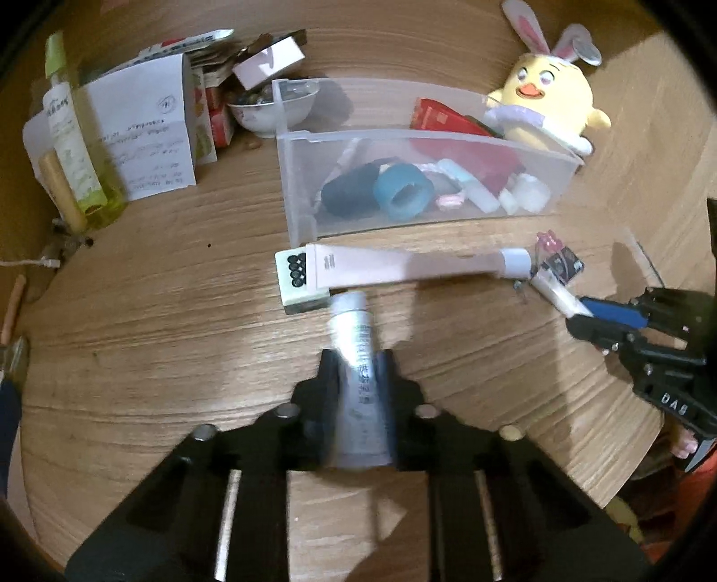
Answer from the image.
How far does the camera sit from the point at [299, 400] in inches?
3.4 inches.
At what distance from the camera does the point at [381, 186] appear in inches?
6.1 inches.
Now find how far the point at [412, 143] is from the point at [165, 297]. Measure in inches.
6.9 inches.
